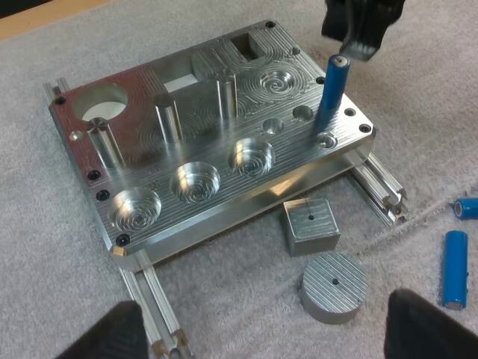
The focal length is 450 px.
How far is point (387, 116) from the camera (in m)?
0.482
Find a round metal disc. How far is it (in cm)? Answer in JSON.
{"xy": [334, 286], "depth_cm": 34.9}
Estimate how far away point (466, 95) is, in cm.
49.7
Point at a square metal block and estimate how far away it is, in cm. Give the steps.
Location: (310, 225)
Opposite edges: (286, 230), (335, 220)
Span in the image = sqrt((335 - 286)^2 + (230 - 220)^2) = 50 px
Real span: about 4.2 cm
Distance = focal length * real span / span in the image = 450 * 4.2 / 50 = 37.8 cm
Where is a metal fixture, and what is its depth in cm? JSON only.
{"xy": [217, 149], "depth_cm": 38.8}
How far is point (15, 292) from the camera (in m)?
0.379
